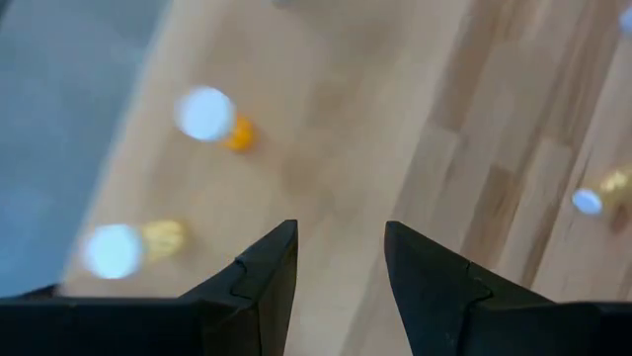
Is the distance from the camera to the spot at (x=149, y=101) smaller than the distance from the camera to the spot at (x=46, y=171)? Return a boolean.
True
please estimate depth for the spot at (x=347, y=316)
Don't use digits.
Eight inches
Q: distance between the spot at (x=100, y=290) and the spot at (x=281, y=186)? Don't use digits.
Six inches
Looking at this photo, what's the depth of the spot at (x=281, y=186)? Don't use digits.
Eight inches
Determine the distance from the spot at (x=239, y=69) to the spot at (x=69, y=194). Don't use digits.
Fifty-four inches
Could you figure out which of the spot at (x=69, y=194) and the spot at (x=239, y=69) is farther away?
The spot at (x=69, y=194)
